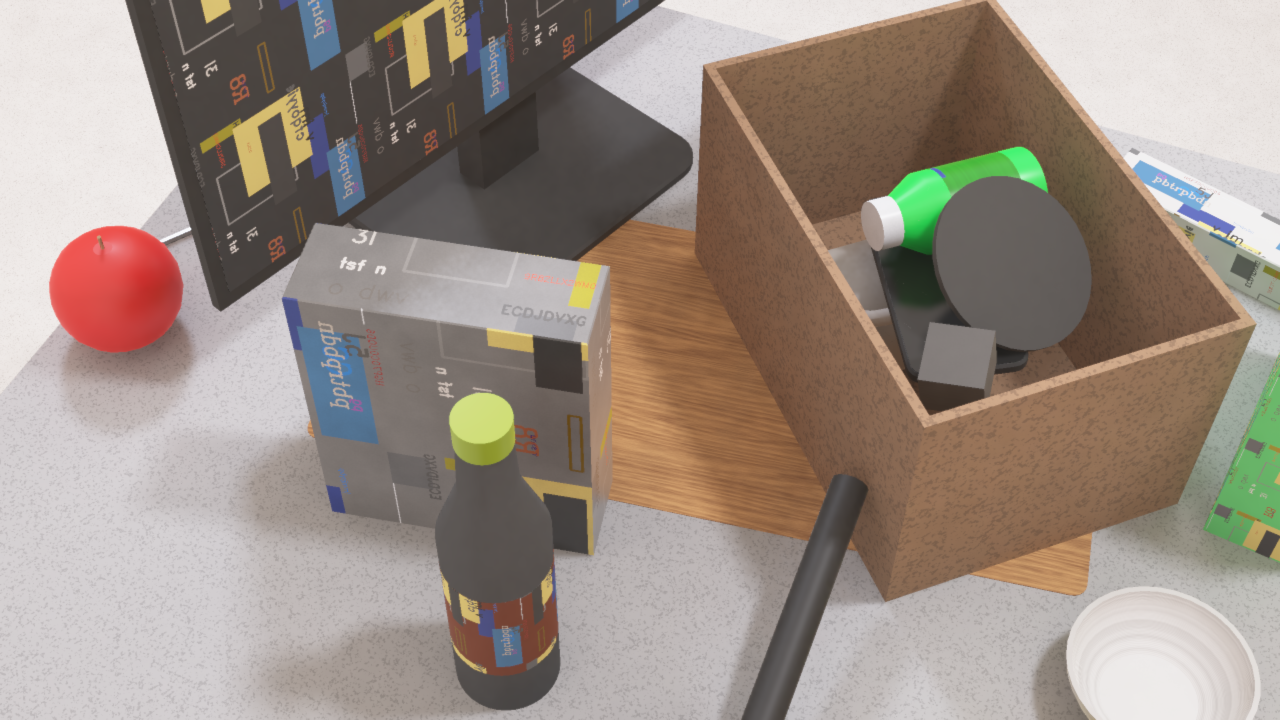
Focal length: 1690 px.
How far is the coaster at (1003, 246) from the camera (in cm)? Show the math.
Actual span ≈ 10.4 cm
Edges: (971, 182), (1052, 344)
Apparent span = √((1052 - 971)² + (344 - 182)²) = 181 px
Depth = focal length × actual span / apparent span = 1690 × 10.4 / 181 = 97.1 cm
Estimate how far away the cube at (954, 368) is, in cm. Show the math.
Actual span ≈ 3.9 cm
Edges: (921, 364), (993, 374)
Apparent span = √((993 - 921)² + (374 - 364)²) = 73 px
Depth = focal length × actual span / apparent span = 1690 × 3.9 / 73 = 90.3 cm
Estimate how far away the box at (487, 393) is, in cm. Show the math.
Actual span ≈ 17.6 cm
Edges: (297, 365), (611, 412)
Apparent span = √((611 - 297)² + (412 - 365)²) = 317 px
Depth = focal length × actual span / apparent span = 1690 × 17.6 / 317 = 93.8 cm
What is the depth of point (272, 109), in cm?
97.1
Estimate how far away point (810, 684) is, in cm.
96.2
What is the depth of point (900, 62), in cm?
109.7
